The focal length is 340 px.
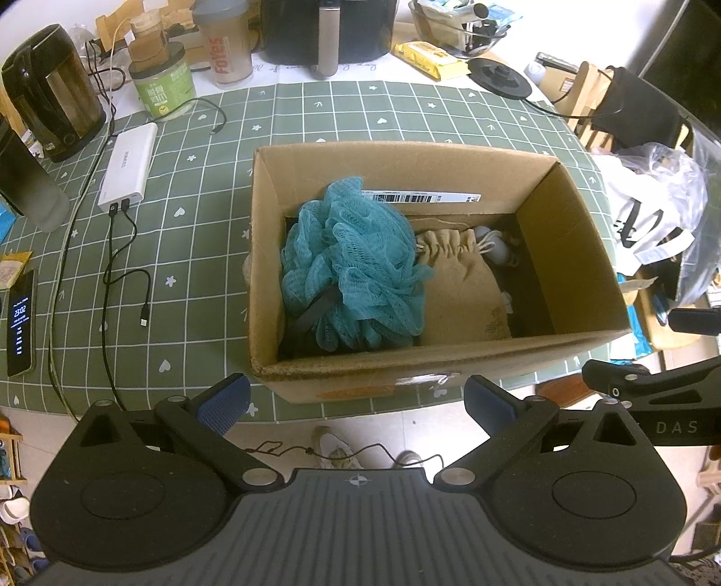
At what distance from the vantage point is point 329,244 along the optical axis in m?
0.233

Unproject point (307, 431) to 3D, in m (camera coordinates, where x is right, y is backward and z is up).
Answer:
(-0.155, -0.970, -0.403)

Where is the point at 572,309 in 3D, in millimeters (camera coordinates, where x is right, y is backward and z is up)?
(187, -250, -8)

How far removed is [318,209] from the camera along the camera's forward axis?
24.9cm

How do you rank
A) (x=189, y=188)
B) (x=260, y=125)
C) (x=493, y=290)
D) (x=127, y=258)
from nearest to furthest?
1. (x=493, y=290)
2. (x=127, y=258)
3. (x=189, y=188)
4. (x=260, y=125)

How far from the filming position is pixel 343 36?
0.456m

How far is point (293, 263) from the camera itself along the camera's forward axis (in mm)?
237

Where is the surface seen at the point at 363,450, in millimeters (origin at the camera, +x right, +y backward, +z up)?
(20, -970, -464)

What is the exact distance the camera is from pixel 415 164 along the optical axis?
0.810 ft

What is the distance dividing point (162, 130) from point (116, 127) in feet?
0.439

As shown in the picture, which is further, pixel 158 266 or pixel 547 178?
pixel 158 266

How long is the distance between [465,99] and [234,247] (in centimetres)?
48.2

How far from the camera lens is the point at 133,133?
0.408 metres

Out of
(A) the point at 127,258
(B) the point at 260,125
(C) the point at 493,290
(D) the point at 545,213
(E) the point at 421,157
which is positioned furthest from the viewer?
(B) the point at 260,125

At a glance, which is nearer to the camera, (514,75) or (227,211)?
(227,211)

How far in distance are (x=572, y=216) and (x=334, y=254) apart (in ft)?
0.679

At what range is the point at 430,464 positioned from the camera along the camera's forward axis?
0.976 m

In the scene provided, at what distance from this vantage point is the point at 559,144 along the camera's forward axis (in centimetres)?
50.0

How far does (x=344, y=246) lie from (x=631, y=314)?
38.52 inches

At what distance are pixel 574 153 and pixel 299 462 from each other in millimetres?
1064

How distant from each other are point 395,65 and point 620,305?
1.934 feet

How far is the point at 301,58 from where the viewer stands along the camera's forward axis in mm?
497

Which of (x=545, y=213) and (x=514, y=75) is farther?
(x=514, y=75)
